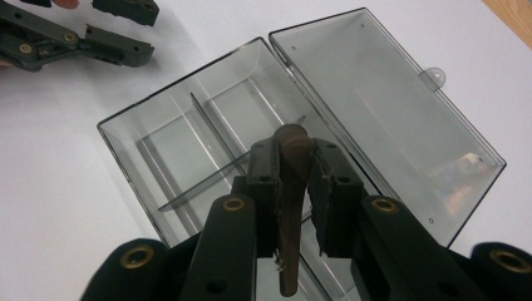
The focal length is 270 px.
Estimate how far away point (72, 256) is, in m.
0.18
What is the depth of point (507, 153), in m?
0.23
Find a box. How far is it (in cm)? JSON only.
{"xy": [339, 83], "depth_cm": 23.6}
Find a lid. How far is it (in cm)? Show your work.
Position in the image: (425, 157)
Edges: (325, 19), (471, 212)
Size in pixels = √((471 - 325)² + (212 - 19)²) = 242 px
Physical size ≈ 20.6 cm
Distance = focal length · physical size / size in pixels = 270 · 20.6 / 242 = 23.0 cm
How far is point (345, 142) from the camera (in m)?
0.17
